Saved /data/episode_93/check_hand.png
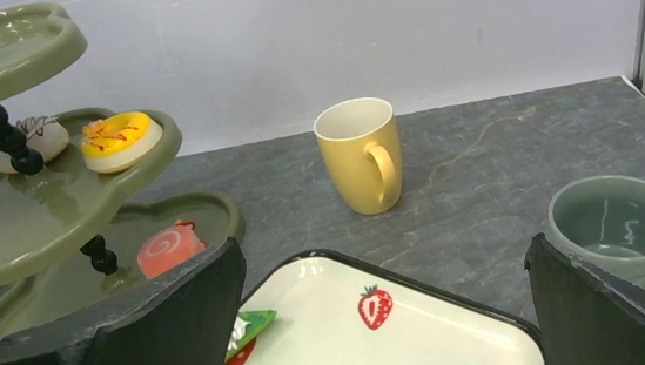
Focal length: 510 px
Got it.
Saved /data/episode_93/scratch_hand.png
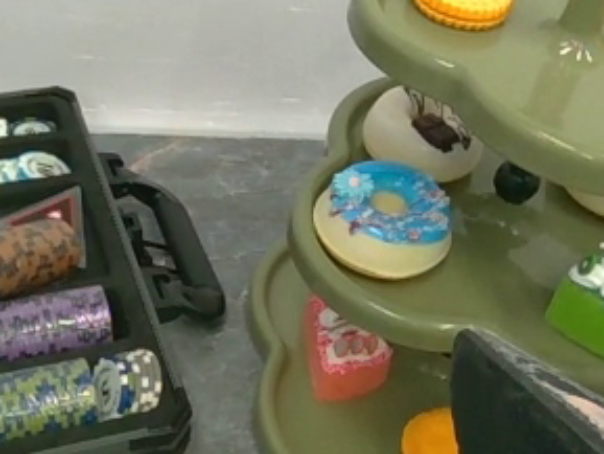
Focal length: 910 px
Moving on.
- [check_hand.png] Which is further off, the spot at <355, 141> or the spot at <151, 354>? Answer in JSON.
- {"value": "spot at <355, 141>"}
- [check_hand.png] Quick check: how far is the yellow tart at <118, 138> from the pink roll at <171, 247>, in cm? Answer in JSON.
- {"value_cm": 11.9}
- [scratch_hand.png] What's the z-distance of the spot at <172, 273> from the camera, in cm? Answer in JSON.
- {"value_cm": 61.2}
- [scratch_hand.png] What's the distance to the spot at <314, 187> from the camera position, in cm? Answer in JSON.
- {"value_cm": 48.8}
